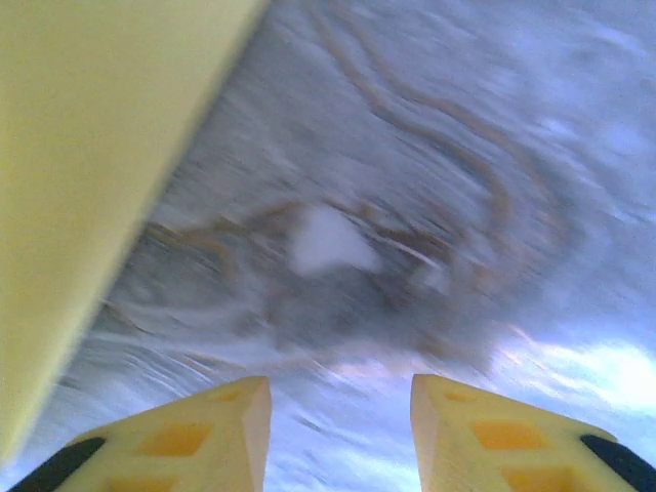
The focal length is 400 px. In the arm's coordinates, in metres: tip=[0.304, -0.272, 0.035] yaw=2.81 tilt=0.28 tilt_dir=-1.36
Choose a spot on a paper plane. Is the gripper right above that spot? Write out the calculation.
Paper plane: pixel (82, 154)
Going straight down, the gripper lands at: (347, 361)
Gap right in the picture ≈ -0.071 m
Gap up in the picture ≈ 0.056 m
Picture right, in the arm's axes = (cos(yaw), sin(yaw)) = (cos(2.81), sin(2.81)) = (-0.946, 0.326)
Picture up, in the arm's axes = (-sin(yaw), cos(yaw)) = (-0.326, -0.946)
Move = gap right × picture right + gap up × picture up = -0.071 × (-0.946, 0.326) + 0.056 × (-0.326, -0.946) = (0.049, -0.076) m
New position = tip + move = (0.304, -0.272) + (0.049, -0.076) = (0.353, -0.348) m
Distance to move = √(0.049² + (-0.076)²) = 0.090 m
Lined up (within 0.02 m)? 0.090 ≥ 0.02, so no
